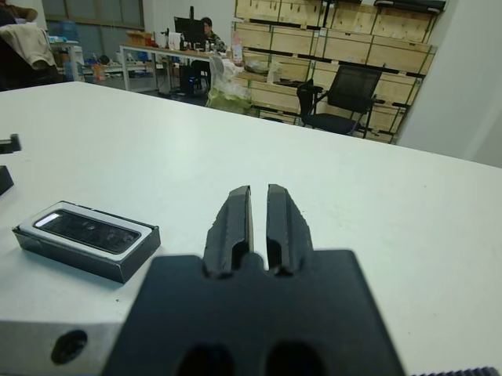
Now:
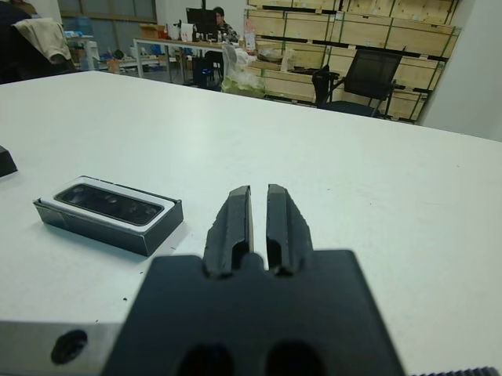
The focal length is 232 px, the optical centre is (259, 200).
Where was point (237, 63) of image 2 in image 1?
[224, 74]
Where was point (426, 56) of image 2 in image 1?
[404, 73]
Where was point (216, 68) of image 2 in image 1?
[203, 76]
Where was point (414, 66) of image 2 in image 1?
[393, 82]
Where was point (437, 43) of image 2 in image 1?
[415, 60]
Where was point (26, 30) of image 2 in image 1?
[8, 36]
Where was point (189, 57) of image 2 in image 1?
[176, 65]
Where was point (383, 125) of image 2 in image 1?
[361, 144]
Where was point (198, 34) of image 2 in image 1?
[185, 43]
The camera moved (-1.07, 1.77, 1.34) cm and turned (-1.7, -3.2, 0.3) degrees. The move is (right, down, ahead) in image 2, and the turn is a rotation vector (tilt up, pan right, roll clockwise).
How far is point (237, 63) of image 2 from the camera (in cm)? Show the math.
Match in image 1: (224, 74)
Lens distortion: small
With the camera's turn undone = (224, 74) rotated by (1.7, 3.2, -0.3) degrees = (236, 66)
Parallax in y = 66 − 63 = 3 px, too small to triangulate
Estimated depth ≈ 242.3 cm
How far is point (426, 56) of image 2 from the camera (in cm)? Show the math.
Match in image 1: (404, 73)
Lens distortion: small
With the camera's turn undone = (404, 73) rotated by (1.7, 3.2, -0.3) degrees = (425, 58)
Parallax in y = 58 − 56 = 2 px, too small to triangulate
Estimated depth ≈ 210.5 cm
